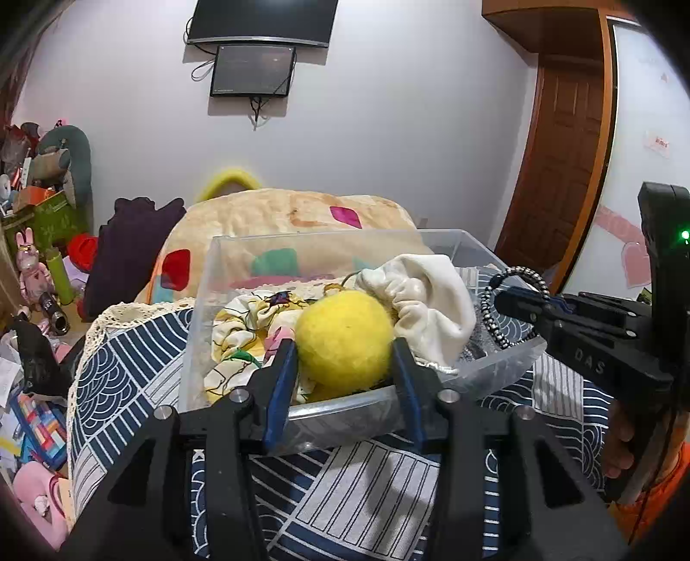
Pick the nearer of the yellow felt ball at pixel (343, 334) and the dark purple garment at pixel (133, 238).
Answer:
the yellow felt ball
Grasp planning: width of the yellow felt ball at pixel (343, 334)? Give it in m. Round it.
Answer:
0.04 m
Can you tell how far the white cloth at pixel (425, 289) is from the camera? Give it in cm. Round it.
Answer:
15 cm
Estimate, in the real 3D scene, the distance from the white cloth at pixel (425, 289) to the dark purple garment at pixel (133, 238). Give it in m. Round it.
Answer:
0.64 m
